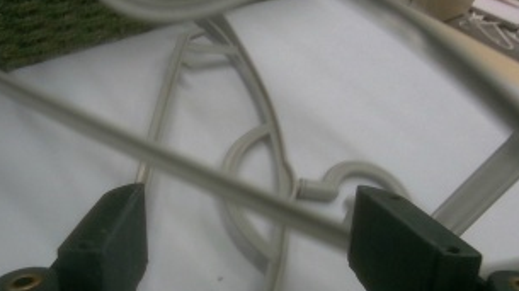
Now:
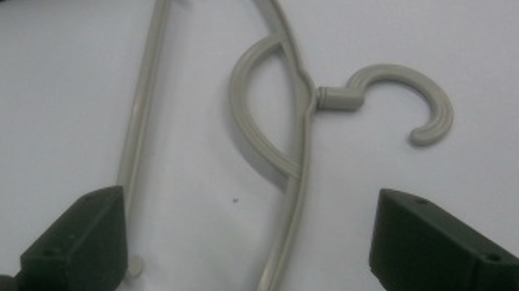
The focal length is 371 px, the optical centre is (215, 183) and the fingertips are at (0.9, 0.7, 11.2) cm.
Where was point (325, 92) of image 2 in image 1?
[305, 184]
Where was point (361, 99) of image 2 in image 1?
[336, 191]
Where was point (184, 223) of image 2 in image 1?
out of view
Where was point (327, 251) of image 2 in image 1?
out of view
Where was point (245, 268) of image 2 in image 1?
out of view
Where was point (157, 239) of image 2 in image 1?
out of view
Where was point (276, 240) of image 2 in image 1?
out of view
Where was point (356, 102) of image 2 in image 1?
[331, 194]
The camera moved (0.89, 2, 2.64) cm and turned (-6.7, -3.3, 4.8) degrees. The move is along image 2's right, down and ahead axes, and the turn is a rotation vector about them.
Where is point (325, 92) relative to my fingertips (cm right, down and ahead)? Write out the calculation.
In image 1: (305, 184)
Lens distortion: small
Without the rotation = (305, 184) rotated by (6.7, 3.3, -4.8) degrees = (327, 131)
Shift in y = 131 − 92 = 39 px
Pixels from centre = 131 − 183 = -52 px
Depth = (focal length × move down − pixels from centre × move ahead) ÷ shift = (371 × 2 − (-52) × 2.64) ÷ 39 = (742 − (-137.28)) ÷ 39 = 879.28 ÷ 39 = 22.5 cm
Right of the camera = (x − centre x) × depth ÷ focal length = (325 − 215) × 22.5 ÷ 371 = 6.7 cm
Down from the camera = (y − centre y) × depth ÷ focal length = (92 − 183) × 22.5 ÷ 371 = -5.5 cm
From the fingertips = (right, down, depth) − fingertips = (6.7, -5.5, 22.5) − (0.9, 0.7, 11.2) = (5.8, -6.2, 11.3) cm
If I closed now, would that point be between the fingertips? no
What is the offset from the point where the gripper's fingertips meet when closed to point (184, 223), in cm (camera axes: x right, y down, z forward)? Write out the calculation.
In image 1: out of view, so can't triangulate
Depth ≈ 18.8 cm
Right of the camera = (x − centre x) × depth ÷ focal length = (184 − 215) × 18.8 ÷ 371 = -1.6 cm
Down from the camera = (y − centre y) × depth ÷ focal length = (223 − 183) × 18.8 ÷ 371 = 2.0 cm
From the fingertips = (right, down, depth) − fingertips = (-1.6, 2.0, 18.8) − (0.9, 0.7, 11.2) = (-2.5, 1.3, 7.6) cm
If I closed now, would that point be between the fingertips? no
